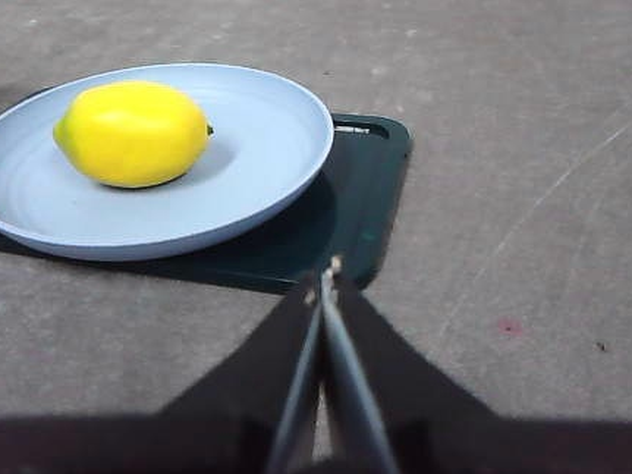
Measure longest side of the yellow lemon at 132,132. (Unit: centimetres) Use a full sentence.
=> From one end to the other, the yellow lemon at 132,132 is roughly 8 cm.
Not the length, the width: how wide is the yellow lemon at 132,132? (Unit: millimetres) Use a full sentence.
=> A grasp on the yellow lemon at 132,132 requires a jaw opening of about 56 mm.
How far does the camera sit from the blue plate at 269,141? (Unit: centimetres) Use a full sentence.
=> The camera is separated from the blue plate at 269,141 by 40 cm.
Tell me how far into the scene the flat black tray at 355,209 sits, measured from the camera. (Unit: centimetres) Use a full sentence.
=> The estimated depth of the flat black tray at 355,209 from the camera is 35 cm.
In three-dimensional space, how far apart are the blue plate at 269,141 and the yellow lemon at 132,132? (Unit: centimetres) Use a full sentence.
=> The Euclidean distance from the blue plate at 269,141 to the yellow lemon at 132,132 measures 9 cm.
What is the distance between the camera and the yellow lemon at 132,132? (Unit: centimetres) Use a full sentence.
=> The distance from the camera to the yellow lemon at 132,132 is 33 cm.
